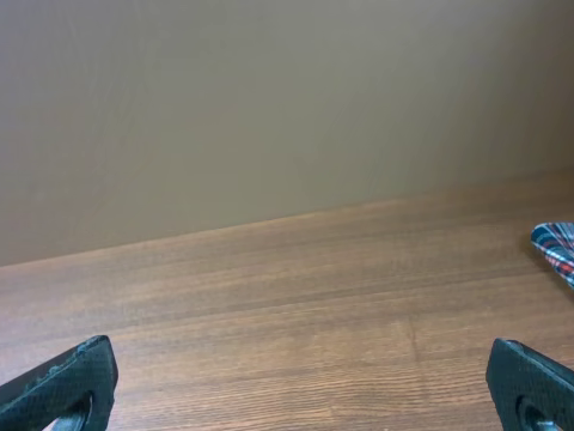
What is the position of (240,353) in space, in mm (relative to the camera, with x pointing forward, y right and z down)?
(373, -43, 132)

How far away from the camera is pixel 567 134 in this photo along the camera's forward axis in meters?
0.563

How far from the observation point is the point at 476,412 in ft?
0.873

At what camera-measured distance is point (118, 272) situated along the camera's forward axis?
0.585 meters

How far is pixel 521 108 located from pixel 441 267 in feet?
0.998

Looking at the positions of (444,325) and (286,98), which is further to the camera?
(286,98)

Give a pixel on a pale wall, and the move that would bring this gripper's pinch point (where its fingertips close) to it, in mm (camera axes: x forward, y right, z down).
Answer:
(289,109), offset (468, 0, -188)

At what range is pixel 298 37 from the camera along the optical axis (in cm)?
51.9

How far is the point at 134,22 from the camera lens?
51.9 centimetres

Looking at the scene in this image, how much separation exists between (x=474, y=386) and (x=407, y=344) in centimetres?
6.5

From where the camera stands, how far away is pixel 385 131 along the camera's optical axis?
57.2 centimetres

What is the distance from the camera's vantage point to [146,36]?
1.729 ft

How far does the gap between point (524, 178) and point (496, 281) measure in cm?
28.1

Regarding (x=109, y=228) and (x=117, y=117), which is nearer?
(x=117, y=117)

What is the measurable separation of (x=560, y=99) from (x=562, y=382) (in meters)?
0.623

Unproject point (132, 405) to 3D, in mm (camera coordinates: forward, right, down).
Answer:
(345, -134, 165)

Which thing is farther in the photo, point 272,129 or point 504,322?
point 272,129

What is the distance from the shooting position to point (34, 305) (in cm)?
54.7
